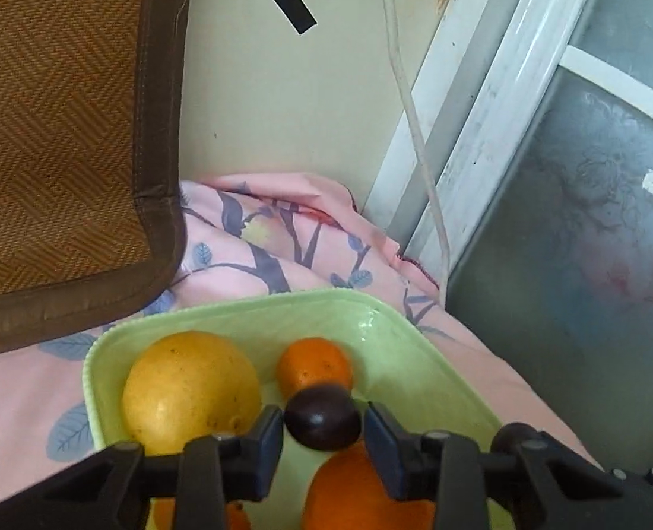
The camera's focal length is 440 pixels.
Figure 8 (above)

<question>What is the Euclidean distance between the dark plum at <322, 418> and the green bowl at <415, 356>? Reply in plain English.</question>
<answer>In the real scene, the dark plum at <322, 418> and the green bowl at <415, 356> are separated by 0.110 metres, point to point.</answer>
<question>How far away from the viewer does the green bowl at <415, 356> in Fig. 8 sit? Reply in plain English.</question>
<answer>The distance between the lens and the green bowl at <415, 356> in Fig. 8 is 0.238 metres.</answer>
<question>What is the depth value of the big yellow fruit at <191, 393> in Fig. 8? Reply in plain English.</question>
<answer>The big yellow fruit at <191, 393> in Fig. 8 appears at a camera distance of 0.155 metres.</answer>
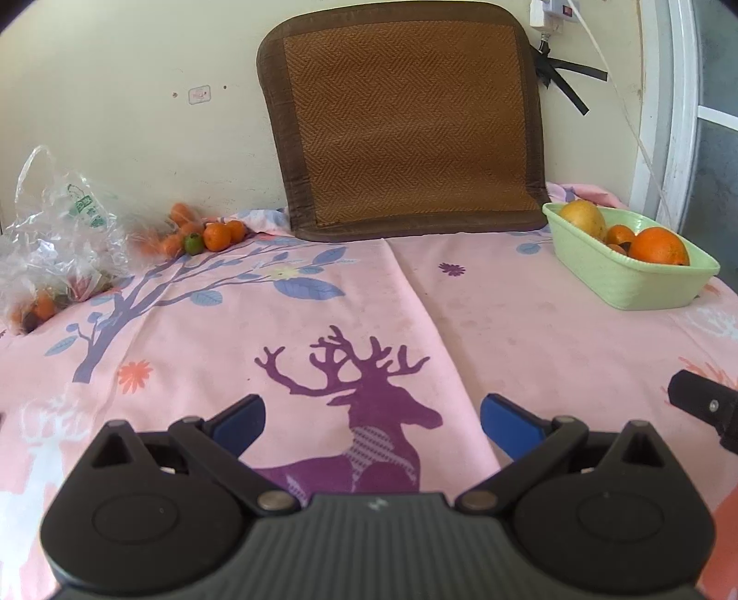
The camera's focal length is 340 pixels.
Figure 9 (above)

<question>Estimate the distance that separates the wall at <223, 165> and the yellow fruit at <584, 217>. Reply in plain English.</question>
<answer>The actual distance between the wall at <223, 165> and the yellow fruit at <584, 217> is close to 0.468 metres.</answer>
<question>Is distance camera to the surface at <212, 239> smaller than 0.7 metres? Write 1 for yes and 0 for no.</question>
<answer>1</answer>
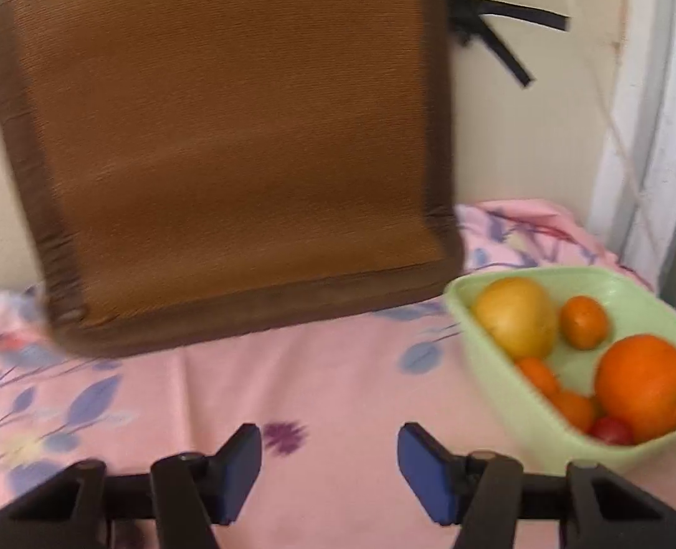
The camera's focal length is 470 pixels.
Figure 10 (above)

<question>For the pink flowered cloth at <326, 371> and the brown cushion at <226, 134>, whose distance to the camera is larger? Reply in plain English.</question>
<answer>From the camera's viewpoint, the farther of the pink flowered cloth at <326, 371> and the brown cushion at <226, 134> is the brown cushion.</answer>
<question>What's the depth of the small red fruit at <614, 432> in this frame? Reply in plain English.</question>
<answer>The small red fruit at <614, 432> is at a depth of 0.196 metres.</answer>
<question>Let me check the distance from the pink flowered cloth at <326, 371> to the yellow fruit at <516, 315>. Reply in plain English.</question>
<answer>distance from the pink flowered cloth at <326, 371> to the yellow fruit at <516, 315> is roughly 0.126 metres</answer>
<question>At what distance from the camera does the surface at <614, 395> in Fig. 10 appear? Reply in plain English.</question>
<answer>The z-distance from the camera to the surface at <614, 395> in Fig. 10 is 0.216 metres.</answer>
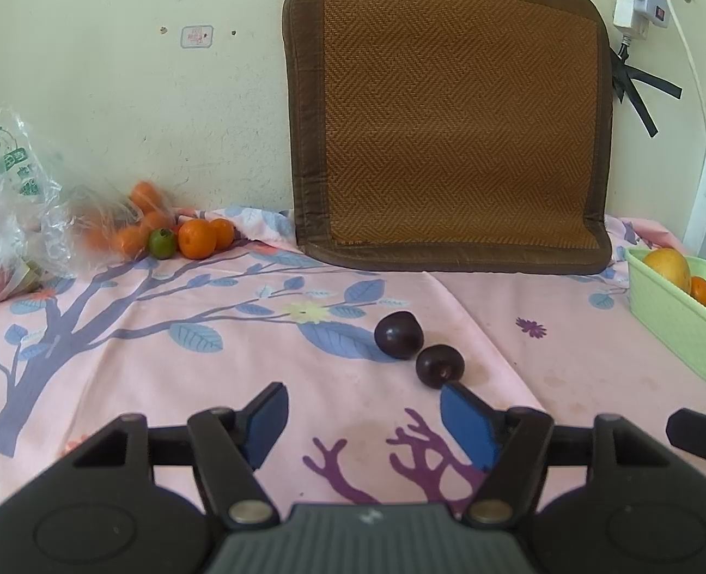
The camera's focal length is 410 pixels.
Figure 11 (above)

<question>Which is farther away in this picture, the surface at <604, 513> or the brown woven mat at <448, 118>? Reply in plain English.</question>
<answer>Between the surface at <604, 513> and the brown woven mat at <448, 118>, the greater distance from the camera belongs to the brown woven mat at <448, 118>.</answer>
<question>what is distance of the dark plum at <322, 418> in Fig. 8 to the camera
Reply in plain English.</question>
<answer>The dark plum at <322, 418> in Fig. 8 lies at roughly 0.140 metres from the camera.</answer>
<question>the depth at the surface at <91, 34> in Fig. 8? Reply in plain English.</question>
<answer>Measured from the camera, the surface at <91, 34> in Fig. 8 is 0.214 metres away.</answer>
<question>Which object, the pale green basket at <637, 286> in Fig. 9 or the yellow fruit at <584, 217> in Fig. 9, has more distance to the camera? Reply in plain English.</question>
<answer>Given the pale green basket at <637, 286> in Fig. 9 and the yellow fruit at <584, 217> in Fig. 9, the farther one from the lens is the yellow fruit.</answer>
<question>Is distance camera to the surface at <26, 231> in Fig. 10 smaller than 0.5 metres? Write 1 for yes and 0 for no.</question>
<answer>1</answer>
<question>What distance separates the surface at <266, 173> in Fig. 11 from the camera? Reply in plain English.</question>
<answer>The surface at <266, 173> in Fig. 11 lies at roughly 0.422 metres from the camera.</answer>
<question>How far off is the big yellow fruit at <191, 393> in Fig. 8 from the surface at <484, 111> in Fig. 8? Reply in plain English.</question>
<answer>In the real scene, the surface at <484, 111> in Fig. 8 and the big yellow fruit at <191, 393> in Fig. 8 are separated by 0.380 metres, point to point.</answer>
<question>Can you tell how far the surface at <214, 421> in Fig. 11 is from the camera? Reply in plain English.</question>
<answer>The range from the camera to the surface at <214, 421> in Fig. 11 is 0.092 metres.</answer>
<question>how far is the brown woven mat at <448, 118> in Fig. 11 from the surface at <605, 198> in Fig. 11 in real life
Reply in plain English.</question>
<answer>The distance separating the surface at <605, 198> in Fig. 11 and the brown woven mat at <448, 118> in Fig. 11 is roughly 0.246 metres.</answer>
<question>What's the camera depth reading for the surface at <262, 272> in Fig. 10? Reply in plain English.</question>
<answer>In camera coordinates, the surface at <262, 272> in Fig. 10 has a depth of 0.393 metres.</answer>
